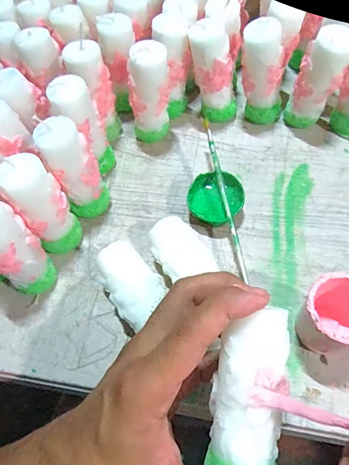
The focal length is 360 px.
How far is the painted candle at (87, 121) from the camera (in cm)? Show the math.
Edges: (59, 76), (102, 175)
Physical span ≈ 10.8 cm
Apparent span = √((102 - 59)² + (175 - 76)²) = 108 px
Depth = focal length × physical span / apparent span = 360 × 10.8 / 108 = 36.0 cm
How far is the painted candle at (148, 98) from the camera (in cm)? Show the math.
Edges: (146, 39), (152, 142)
Physical span ≈ 11.1 cm
Apparent span = √((152 - 146)² + (142 - 39)²) = 103 px
Depth = focal length × physical span / apparent span = 360 × 11.1 / 103 = 38.8 cm
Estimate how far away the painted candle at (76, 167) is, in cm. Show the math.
Edges: (45, 119), (100, 215)
Physical span ≈ 10.4 cm
Apparent span = √((100 - 45)² + (215 - 119)²) = 111 px
Depth = focal length × physical span / apparent span = 360 × 10.4 / 111 = 33.7 cm
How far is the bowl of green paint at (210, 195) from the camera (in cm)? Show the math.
Edges: (186, 199), (245, 199)
Physical span ≈ 5.9 cm
Apparent span = 245 - 186 = 59 px
Depth = focal length × physical span / apparent span = 360 × 5.9 / 59 = 36.0 cm
